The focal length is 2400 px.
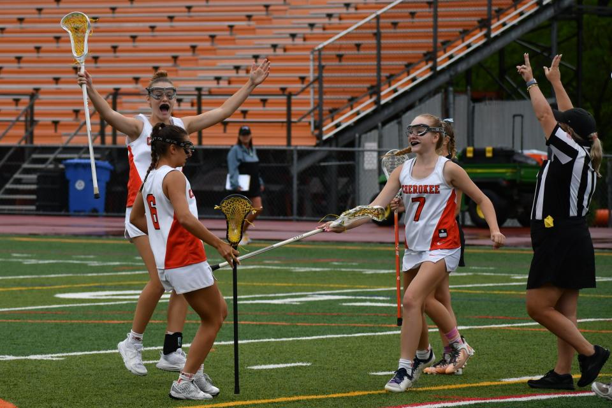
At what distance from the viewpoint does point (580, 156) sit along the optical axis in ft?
49.9

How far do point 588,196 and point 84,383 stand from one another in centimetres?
356

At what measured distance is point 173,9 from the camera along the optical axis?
236 feet

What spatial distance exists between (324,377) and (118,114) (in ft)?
8.37

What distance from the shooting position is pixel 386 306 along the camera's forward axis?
2522 cm

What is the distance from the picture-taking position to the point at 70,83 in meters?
67.7

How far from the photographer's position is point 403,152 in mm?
18234

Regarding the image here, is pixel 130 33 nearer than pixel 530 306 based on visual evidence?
No

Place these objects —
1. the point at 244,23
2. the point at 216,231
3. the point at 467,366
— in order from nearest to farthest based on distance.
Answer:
the point at 467,366 < the point at 216,231 < the point at 244,23

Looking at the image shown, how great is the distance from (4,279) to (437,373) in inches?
564

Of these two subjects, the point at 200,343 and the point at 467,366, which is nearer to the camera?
the point at 200,343

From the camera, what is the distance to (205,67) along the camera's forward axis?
6600 centimetres

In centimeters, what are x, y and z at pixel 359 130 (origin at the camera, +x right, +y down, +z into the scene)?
(129, -176, 5731)

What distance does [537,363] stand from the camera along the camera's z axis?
702 inches

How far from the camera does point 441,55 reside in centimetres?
5875

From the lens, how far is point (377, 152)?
177 feet

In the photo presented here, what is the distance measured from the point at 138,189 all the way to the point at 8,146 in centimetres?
4373

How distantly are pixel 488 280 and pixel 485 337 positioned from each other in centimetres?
1041

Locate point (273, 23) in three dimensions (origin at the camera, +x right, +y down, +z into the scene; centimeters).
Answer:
(-92, -516, 6850)

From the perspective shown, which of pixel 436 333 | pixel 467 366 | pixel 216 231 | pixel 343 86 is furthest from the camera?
pixel 343 86

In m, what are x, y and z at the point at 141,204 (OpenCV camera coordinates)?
(-1.08, 0.01, 15.70)

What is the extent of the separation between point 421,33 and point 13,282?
2989 cm

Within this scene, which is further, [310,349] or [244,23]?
[244,23]
